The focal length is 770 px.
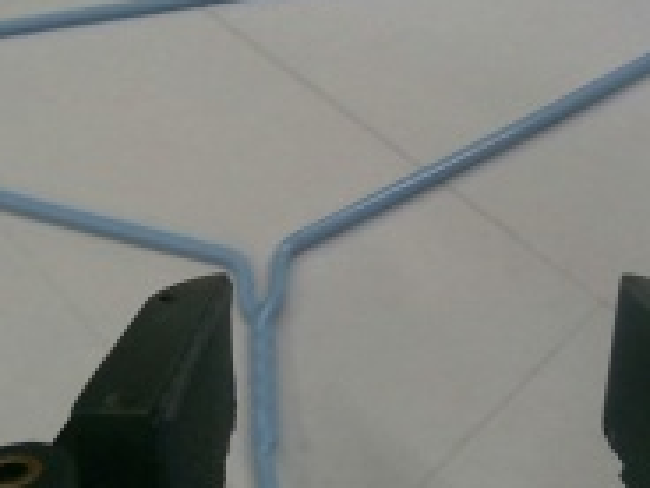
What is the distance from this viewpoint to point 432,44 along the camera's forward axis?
231mm

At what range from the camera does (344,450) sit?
0.170m

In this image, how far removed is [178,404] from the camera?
0.243ft

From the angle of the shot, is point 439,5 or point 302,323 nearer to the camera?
point 302,323

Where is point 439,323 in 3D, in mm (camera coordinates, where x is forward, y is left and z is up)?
(183, -28, -19)

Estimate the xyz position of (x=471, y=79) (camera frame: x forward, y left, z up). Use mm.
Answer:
(222, -42, 47)

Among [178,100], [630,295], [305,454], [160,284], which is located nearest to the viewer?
[630,295]

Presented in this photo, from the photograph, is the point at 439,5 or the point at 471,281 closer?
the point at 471,281

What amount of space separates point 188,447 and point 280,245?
12.4 cm

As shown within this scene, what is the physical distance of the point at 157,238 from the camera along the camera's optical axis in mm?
207

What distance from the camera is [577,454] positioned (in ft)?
0.532

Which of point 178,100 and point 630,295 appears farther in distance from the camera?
point 178,100

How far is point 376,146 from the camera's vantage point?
21.4 cm

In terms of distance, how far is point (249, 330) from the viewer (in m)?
0.190

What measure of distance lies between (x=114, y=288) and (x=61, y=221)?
1.14 inches

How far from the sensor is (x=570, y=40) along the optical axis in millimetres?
225

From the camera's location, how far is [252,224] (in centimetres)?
20.7

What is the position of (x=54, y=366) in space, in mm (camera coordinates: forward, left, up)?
(193, 67, -31)

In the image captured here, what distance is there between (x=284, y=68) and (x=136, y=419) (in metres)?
0.179

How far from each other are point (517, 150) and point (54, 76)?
0.145 m

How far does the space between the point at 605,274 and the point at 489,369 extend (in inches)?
1.50

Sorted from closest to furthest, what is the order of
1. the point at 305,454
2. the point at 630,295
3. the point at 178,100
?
the point at 630,295
the point at 305,454
the point at 178,100
